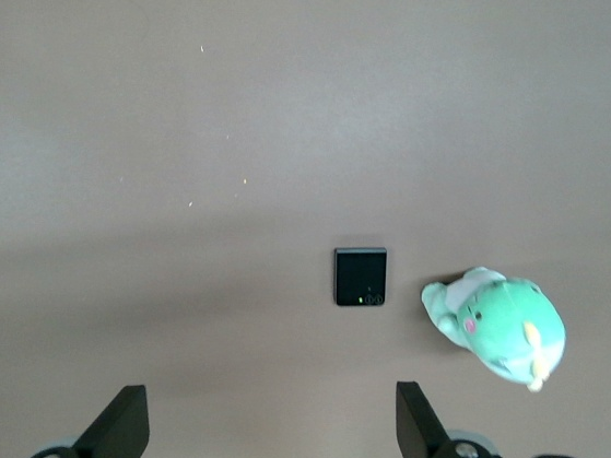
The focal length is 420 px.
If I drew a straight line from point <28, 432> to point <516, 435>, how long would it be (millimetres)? 746 millimetres
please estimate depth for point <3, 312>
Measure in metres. 0.588 metres
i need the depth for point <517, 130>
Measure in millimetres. 581 millimetres
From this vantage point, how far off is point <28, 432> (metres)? 0.617 metres
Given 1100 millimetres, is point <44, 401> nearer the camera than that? yes
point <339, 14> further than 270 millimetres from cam yes
